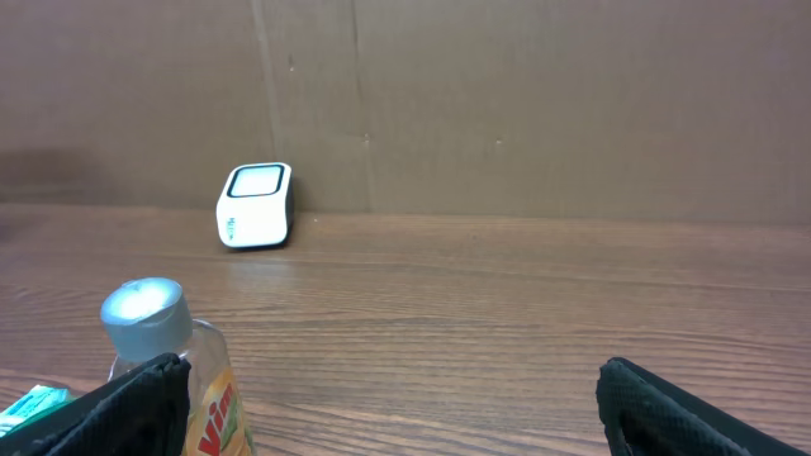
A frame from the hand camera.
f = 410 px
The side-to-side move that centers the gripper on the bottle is 10.3 cm to the left.
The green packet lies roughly 34.8 cm from the fingertips.
